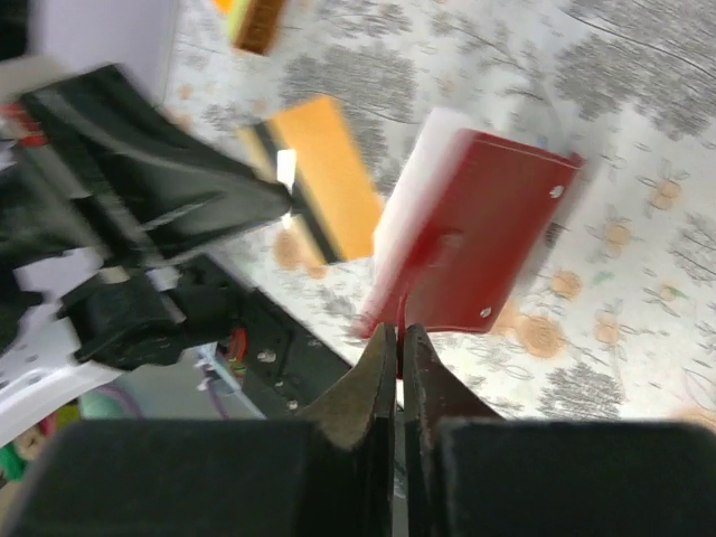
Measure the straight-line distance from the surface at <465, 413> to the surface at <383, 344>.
4 centimeters.

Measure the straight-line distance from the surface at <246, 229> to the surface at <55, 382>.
27 centimeters.

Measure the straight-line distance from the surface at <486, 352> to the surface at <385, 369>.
25 centimeters.

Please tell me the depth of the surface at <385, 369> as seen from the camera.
10 centimeters.

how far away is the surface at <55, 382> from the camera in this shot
42 centimeters.

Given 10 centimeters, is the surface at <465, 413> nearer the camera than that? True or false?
True.

